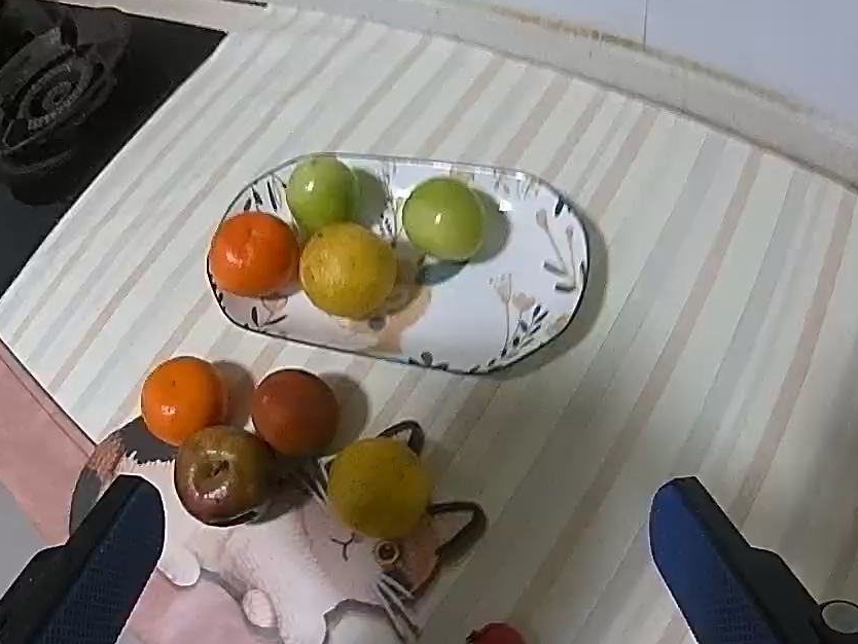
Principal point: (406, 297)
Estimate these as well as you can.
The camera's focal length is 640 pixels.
What are the coordinates, in centimetres, of the lemon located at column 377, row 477 in a camera-centered frame with axes x right, y down, z forward?
=> (-1.5, 9.4, 34.4)
